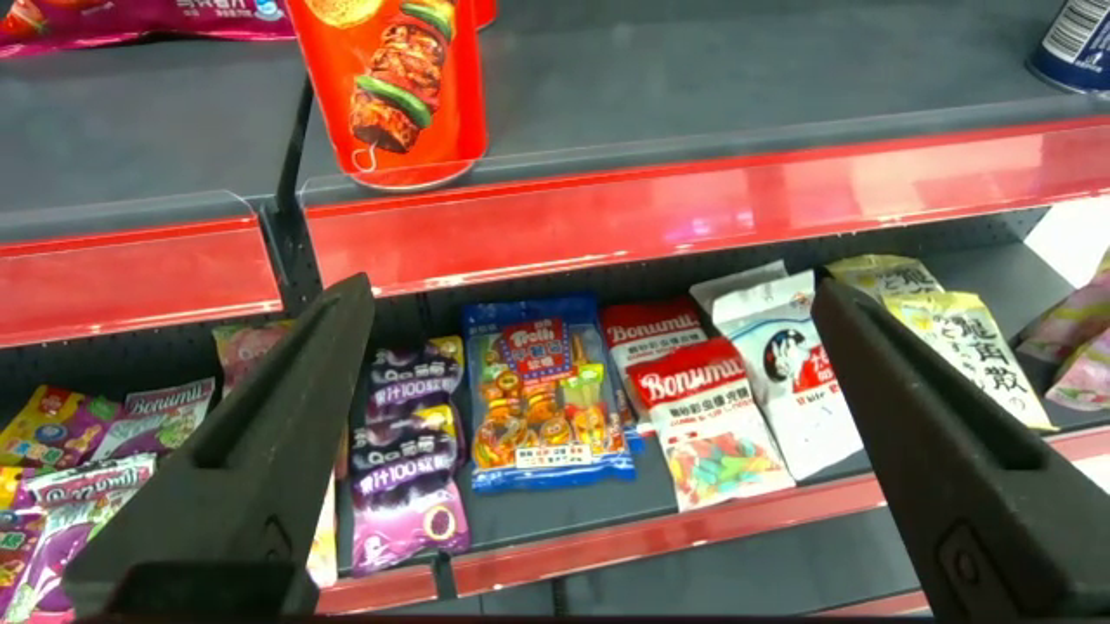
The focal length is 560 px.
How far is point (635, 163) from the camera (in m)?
0.232
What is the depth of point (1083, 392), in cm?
63.3
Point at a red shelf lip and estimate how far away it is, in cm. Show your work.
Pixel: (694, 191)
Edge pixels: (706, 160), (717, 248)
Apparent size = sqrt((717 - 706)**2 + (248 - 160)**2) = 89 px
Actual size ~ 3.9 cm
Distance from the camera = focal length * actual size / apparent size = 560 * 3.9 / 89 = 24.5 cm
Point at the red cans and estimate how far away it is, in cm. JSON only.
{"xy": [391, 87], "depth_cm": 19.4}
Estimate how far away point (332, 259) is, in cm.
22.8
